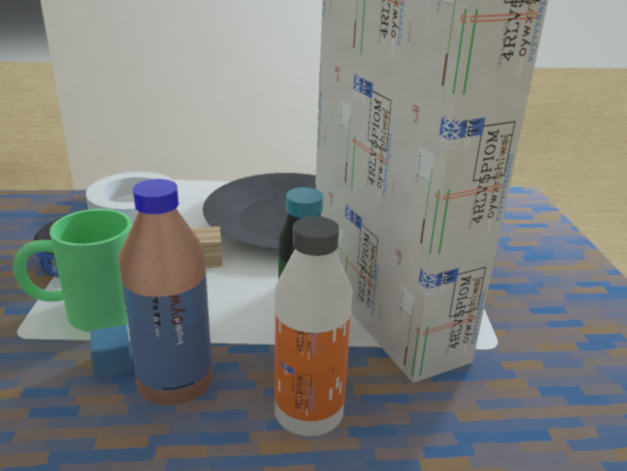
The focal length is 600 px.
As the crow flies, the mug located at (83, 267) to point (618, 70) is 566.6cm.
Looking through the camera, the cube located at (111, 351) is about 48.1cm away.
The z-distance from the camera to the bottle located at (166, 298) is 42.0cm.
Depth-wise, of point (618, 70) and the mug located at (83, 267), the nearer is the mug located at (83, 267).
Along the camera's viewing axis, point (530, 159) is 327.9cm out.
